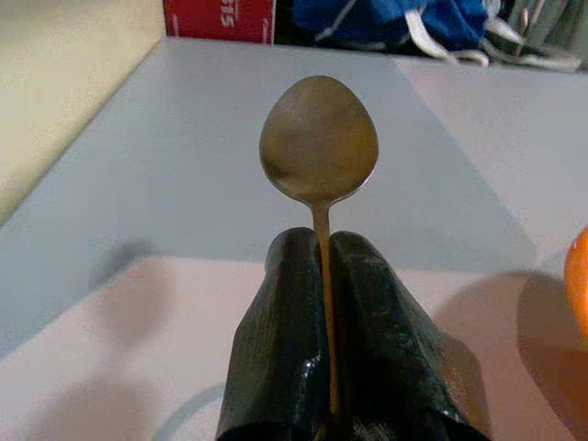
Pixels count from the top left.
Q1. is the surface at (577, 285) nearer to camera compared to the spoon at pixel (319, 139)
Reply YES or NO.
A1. NO

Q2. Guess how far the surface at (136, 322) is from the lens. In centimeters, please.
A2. The depth is 16.9 cm.

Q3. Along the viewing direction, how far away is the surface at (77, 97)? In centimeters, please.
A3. Close to 29.8 cm.

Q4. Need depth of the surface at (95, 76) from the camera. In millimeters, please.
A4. 327 mm.

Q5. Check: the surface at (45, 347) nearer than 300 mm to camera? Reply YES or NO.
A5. YES

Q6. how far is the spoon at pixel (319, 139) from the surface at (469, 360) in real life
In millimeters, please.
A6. Around 125 mm.

